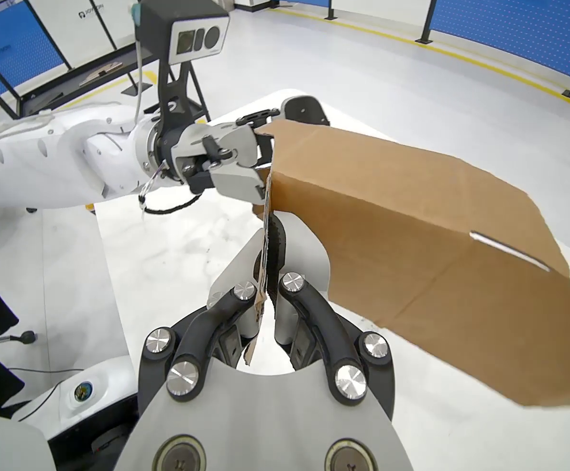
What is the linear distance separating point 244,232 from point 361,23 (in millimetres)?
3384

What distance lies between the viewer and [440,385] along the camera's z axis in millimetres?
251

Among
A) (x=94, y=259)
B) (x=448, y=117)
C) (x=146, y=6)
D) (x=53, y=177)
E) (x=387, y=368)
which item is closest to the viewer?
(x=387, y=368)

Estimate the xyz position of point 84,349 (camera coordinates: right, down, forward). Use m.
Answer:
(-0.801, 0.456, 0.867)

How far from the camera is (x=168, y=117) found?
0.680ft

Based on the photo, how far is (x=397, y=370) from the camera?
26.4cm

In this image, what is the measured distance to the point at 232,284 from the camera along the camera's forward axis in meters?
0.090

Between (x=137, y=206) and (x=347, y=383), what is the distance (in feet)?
1.653

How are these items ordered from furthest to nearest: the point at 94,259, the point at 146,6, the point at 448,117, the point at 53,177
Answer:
the point at 448,117
the point at 94,259
the point at 53,177
the point at 146,6

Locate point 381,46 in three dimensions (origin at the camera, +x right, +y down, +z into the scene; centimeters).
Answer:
(101.1, -197.1, 215.7)

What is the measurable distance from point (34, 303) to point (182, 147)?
55.99 inches

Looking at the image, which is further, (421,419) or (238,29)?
(238,29)

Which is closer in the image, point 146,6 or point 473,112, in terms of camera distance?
point 146,6

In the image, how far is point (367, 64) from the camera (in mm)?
1978

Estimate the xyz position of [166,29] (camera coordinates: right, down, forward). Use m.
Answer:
(-0.077, -0.133, 0.129)

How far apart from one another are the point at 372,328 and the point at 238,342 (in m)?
0.250

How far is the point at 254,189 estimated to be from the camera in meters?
0.146

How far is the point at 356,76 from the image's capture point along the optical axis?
6.177ft

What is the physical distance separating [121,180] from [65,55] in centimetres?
409.9

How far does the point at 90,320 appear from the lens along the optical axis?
3.036 ft

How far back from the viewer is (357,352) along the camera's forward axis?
7.2 cm

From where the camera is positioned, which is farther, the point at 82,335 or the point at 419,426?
the point at 82,335

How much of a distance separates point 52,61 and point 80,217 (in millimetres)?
2955
